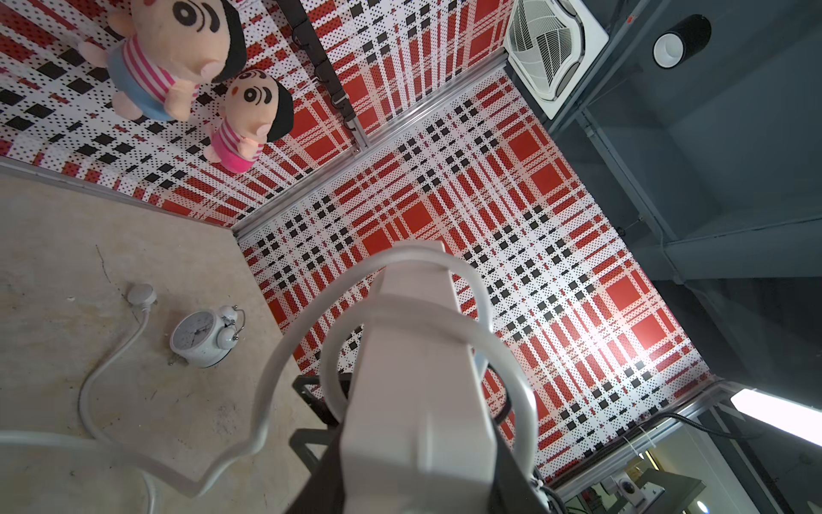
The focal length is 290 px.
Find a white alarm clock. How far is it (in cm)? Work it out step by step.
Position in the image: (204, 336)
Edges: (191, 314), (229, 351)
Span in the image = √((229 - 191)² + (351 - 314)²) = 53 px
Physical span ≈ 9.0 cm
Depth = focal length · physical span / span in the image = 290 · 9.0 / 53 = 49.2 cm
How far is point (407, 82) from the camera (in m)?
0.757
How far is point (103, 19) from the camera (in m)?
0.364
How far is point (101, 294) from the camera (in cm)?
42.4
